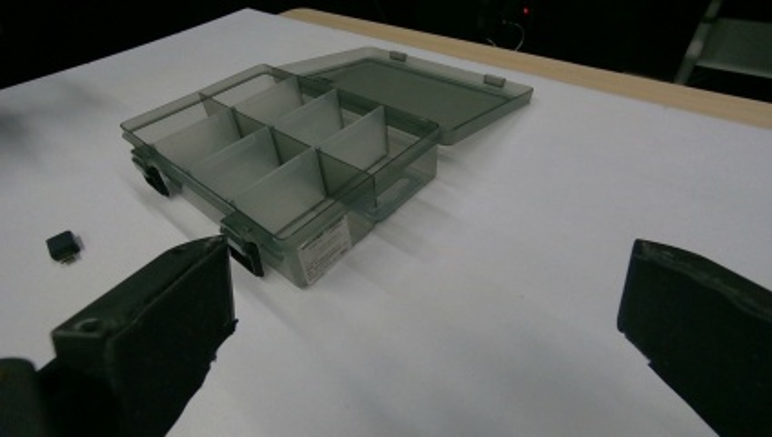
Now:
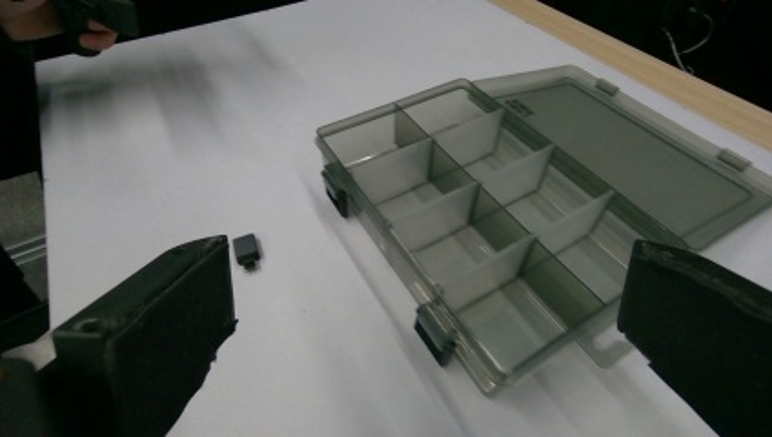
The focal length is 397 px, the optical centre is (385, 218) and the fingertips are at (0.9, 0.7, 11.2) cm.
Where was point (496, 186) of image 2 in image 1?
[290, 127]
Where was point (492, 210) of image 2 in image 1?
[289, 146]
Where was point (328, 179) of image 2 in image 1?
[139, 163]
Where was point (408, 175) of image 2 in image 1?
[215, 140]
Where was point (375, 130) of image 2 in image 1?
[187, 118]
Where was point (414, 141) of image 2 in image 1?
[215, 113]
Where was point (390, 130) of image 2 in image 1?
[203, 118]
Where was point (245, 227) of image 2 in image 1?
[64, 228]
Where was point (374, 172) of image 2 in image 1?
[176, 142]
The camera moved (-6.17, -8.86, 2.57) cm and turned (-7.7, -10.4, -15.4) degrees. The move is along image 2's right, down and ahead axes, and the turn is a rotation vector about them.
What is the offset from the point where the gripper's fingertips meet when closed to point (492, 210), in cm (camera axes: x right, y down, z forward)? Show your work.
Match in image 1: (289, 146)
Lens distortion: small
With the camera's turn undone = (289, 146) rotated by (7.7, 10.4, 15.4) degrees = (390, 78)
Parallax in y = 78 - 210 = -132 px
Pixels from centre = 78 - 218 = -140 px
Depth = (focal length * move down - pixels from centre * move ahead) / parallax = (397 * (-8.86) - (-140) * 2.57) / (-132) = (-3517.42 - (-359.8)) / (-132) = -3157.62 / (-132) = 23.9 cm
Right of the camera = (x - centre x) * depth / focal length = (492 - 385) * 23.9 / 397 = 6.4 cm
Down from the camera = (y - centre y) * depth / focal length = (210 - 218) * 23.9 / 397 = -0.5 cm
Offset = (right, down, depth) - fingertips = (6.4, -0.5, 23.9) - (0.9, 0.7, 11.2) = (5.5, -1.2, 12.7) cm
If I closed now, would that point be between the fingertips? no
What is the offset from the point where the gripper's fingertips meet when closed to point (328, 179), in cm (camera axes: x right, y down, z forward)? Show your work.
Match in image 1: (139, 163)
Lens distortion: small
With the camera's turn undone = (139, 163) rotated by (7.7, 10.4, 15.4) degrees = (250, 63)
Parallax in y = 63 - 179 = -116 px
Pixels from centre = 63 - 218 = -155 px
Depth = (focal length * move down - pixels from centre * move ahead) / parallax = (397 * (-8.86) - (-155) * 2.57) / (-116) = (-3517.42 - (-398.35)) / (-116) = -3119.07 / (-116) = 26.9 cm
Right of the camera = (x - centre x) * depth / focal length = (328 - 385) * 26.9 / 397 = -3.9 cm
Down from the camera = (y - centre y) * depth / focal length = (179 - 218) * 26.9 / 397 = -2.6 cm
Offset = (right, down, depth) - fingertips = (-3.9, -2.6, 26.9) - (0.9, 0.7, 11.2) = (-4.8, -3.3, 15.7) cm
If I closed now, would that point be between the fingertips? no
